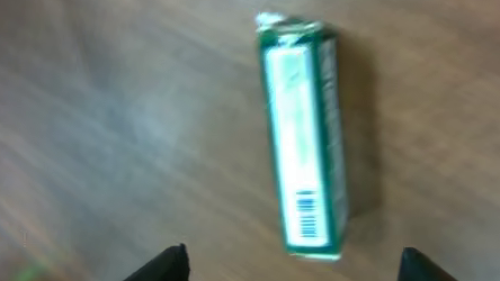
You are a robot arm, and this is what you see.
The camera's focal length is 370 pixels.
### How far should the jaws open to grab the white printed label @ [289, 69], in centimeters?
1.9

### What would a ruler say the white printed label @ [289, 69] is, lengthwise, in centimeters?
8.6

### Say the depth of the green packet. Give it in centimeters.
13.7

